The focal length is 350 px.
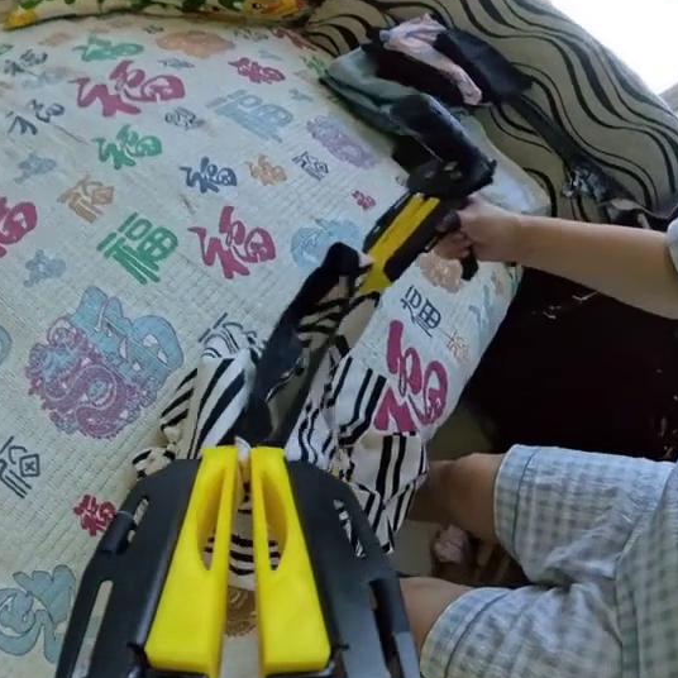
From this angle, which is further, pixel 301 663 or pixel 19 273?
pixel 19 273

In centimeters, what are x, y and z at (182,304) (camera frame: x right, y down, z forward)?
(-21.3, -5.6, 46.9)

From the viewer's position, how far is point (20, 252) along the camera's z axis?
40.0 cm

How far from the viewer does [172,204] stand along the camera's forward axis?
0.52 m

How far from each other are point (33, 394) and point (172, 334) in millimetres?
209

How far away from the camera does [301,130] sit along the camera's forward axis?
71.8 cm

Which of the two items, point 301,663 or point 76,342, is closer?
point 301,663

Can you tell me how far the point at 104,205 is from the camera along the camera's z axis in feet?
1.57

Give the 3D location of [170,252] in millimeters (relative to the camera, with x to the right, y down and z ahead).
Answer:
(-240, -140, 490)

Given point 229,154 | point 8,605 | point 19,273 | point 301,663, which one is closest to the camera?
point 301,663

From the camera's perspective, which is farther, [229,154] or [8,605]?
[229,154]

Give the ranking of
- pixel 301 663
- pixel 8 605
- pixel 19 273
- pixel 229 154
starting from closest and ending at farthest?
1. pixel 301 663
2. pixel 8 605
3. pixel 19 273
4. pixel 229 154

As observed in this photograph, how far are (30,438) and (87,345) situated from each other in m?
0.15

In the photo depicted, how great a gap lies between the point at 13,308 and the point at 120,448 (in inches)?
10.73

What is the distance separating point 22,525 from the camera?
27.5 centimetres

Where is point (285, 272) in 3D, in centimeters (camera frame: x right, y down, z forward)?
(-7.9, -10.4, 55.0)

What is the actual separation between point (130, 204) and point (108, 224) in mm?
52

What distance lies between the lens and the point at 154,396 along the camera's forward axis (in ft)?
1.34

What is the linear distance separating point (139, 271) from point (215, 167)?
246 mm

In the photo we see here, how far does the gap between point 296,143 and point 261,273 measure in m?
0.34

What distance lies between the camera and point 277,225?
1.902ft

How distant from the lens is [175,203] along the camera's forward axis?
1.722 ft

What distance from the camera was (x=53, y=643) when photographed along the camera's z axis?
8.96 inches
